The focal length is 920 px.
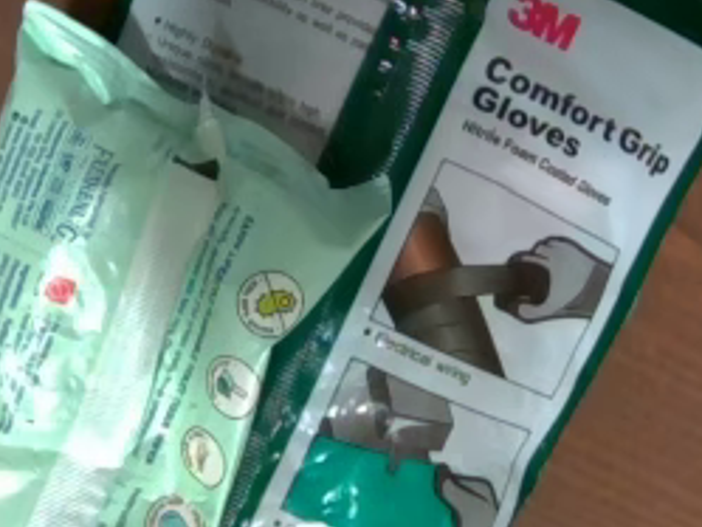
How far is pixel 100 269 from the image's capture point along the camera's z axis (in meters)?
0.174

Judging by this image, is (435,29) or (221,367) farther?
(435,29)

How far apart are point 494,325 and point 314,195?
0.172ft

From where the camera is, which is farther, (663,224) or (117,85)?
(663,224)

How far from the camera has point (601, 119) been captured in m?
0.208

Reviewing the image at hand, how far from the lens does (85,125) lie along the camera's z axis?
0.572ft

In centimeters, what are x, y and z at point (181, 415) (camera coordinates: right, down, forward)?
(-3.4, 3.1, 18.2)

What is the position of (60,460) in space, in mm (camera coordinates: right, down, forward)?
(-59, 40, 182)

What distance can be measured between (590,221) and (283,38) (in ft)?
0.265

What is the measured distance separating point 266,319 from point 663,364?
11.2 cm

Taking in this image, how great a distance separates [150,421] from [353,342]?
48 mm

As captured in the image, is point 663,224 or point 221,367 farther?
point 663,224

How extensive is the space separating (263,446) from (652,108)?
11.7cm

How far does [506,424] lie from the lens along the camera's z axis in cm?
21.4

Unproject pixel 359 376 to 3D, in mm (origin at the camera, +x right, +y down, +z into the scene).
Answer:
(2, 25, 203)

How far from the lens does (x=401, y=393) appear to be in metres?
0.204

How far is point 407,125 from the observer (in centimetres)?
20.1

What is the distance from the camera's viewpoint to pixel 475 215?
0.203 m

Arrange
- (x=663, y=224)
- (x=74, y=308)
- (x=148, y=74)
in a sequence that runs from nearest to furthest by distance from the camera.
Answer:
(x=74, y=308) < (x=148, y=74) < (x=663, y=224)

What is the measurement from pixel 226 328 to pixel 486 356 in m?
0.064

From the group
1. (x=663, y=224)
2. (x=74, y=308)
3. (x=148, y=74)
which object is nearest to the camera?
(x=74, y=308)

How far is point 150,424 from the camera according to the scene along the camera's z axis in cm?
18.3

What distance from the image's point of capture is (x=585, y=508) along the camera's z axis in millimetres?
233
